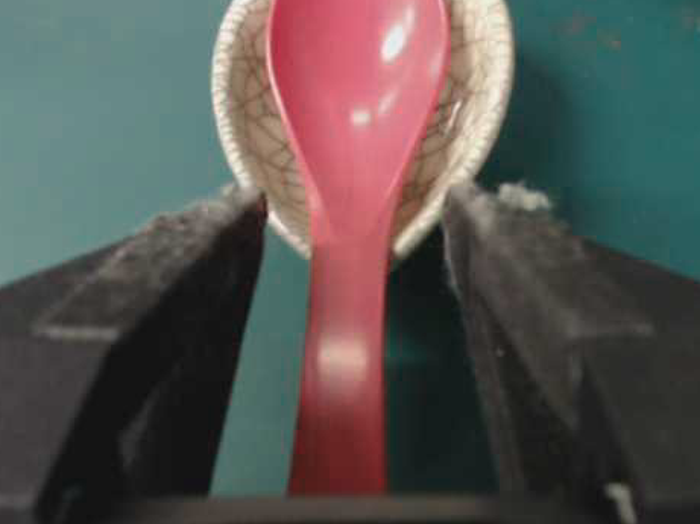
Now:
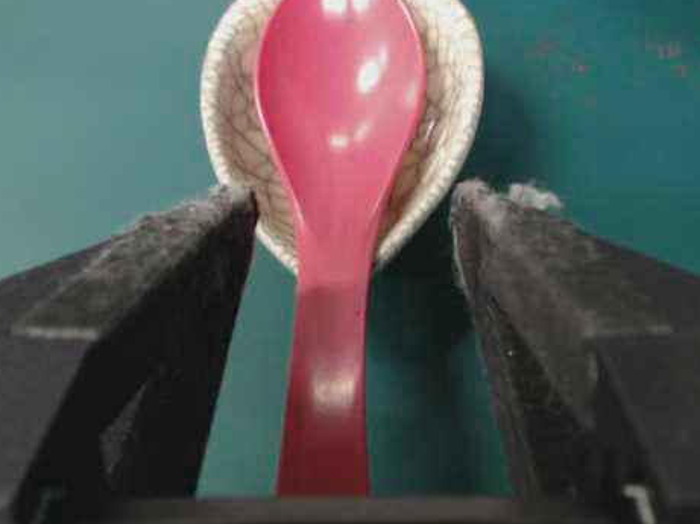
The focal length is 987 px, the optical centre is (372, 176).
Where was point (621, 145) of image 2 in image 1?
[661, 124]
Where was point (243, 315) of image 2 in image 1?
[261, 312]
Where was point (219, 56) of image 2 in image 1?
[230, 38]
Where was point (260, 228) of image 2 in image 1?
[274, 221]
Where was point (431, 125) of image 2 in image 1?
[458, 106]
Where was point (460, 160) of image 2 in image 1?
[490, 140]
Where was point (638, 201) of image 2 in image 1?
[681, 182]
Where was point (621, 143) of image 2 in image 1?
[661, 122]
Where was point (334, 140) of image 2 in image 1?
[355, 117]
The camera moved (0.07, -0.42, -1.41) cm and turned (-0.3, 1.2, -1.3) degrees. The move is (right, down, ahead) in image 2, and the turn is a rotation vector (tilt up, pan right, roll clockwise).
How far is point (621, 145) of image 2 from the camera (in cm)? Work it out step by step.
In image 1: (661, 124)
Lens distortion: small
Without the rotation = (661, 124) rotated by (0.3, -1.2, 1.3) degrees = (640, 125)
Shift in y = 125 - 145 = -20 px
Pixels from centre = 125 - 176 = -51 px
Depth = (focal length * move down - pixels from centre * move ahead) / shift = (987 * (-0.42) - (-51) * (-1.41)) / (-20) = (-414.54 - 71.91) / (-20) = -486.45 / (-20) = 24.3 cm
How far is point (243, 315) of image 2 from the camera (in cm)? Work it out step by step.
In image 1: (261, 312)
Lens distortion: small
Without the rotation = (261, 312) rotated by (0.3, -1.2, 1.3) degrees = (237, 304)
Shift in y = 304 - 315 = -11 px
Pixels from centre = 304 - 176 = 128 px
Depth = (focal length * move down - pixels from centre * move ahead) / shift = (987 * (-0.42) - 128 * (-1.41)) / (-11) = (-414.54 - (-180.48)) / (-11) = -234.06 / (-11) = 21.3 cm
